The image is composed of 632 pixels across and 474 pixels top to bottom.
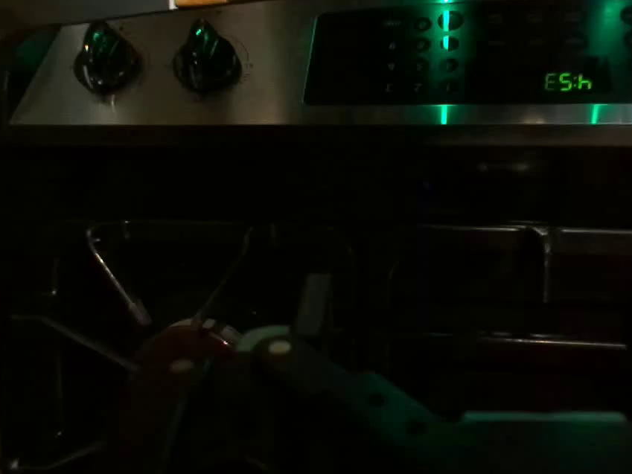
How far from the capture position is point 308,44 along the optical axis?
40.2cm

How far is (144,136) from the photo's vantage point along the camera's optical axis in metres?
0.41

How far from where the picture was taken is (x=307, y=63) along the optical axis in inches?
15.64

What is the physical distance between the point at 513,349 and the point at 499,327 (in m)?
0.02

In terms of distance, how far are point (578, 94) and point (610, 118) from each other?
0.03 m

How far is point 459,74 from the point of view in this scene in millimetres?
370

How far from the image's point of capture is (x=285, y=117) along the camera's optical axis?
15.25 inches

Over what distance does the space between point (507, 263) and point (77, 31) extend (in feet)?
1.20

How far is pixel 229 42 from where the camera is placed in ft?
1.36

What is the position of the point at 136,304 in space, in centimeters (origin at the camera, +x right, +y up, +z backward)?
(-12.0, -4.6, -38.5)

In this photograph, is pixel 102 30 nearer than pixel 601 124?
No

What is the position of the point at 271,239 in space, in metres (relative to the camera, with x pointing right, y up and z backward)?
(-0.029, -0.002, -0.370)

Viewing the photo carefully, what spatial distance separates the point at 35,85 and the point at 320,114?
22.6 centimetres

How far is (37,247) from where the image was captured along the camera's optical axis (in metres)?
0.42

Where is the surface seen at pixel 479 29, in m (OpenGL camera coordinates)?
(0.116, 0.147, -0.377)

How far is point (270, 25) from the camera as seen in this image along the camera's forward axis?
0.41 meters

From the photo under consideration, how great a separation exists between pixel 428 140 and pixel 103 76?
0.25 meters

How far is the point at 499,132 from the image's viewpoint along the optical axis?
0.35 m

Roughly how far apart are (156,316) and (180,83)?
17.1 cm

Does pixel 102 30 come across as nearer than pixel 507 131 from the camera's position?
No
